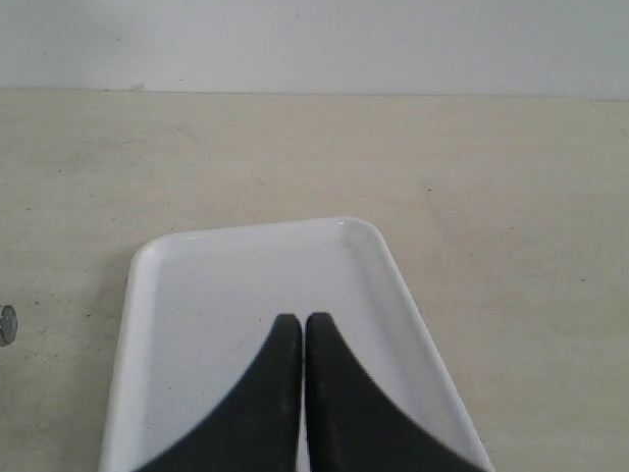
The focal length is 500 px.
Q: Tell me the distance from the camera to the tray located at x=152, y=297.
A: 36.0 cm
Q: Tell me the distance from the camera to the spot at x=356, y=343.
A: 33.1 cm
Q: Tell me the distance from the camera to the spot at x=472, y=108.
A: 62.3 cm
Q: Tell me the distance from the camera to the spot at x=324, y=431.
A: 7.3 cm
Q: Tell me the distance from the camera to the spot at x=594, y=170.
A: 51.0 cm
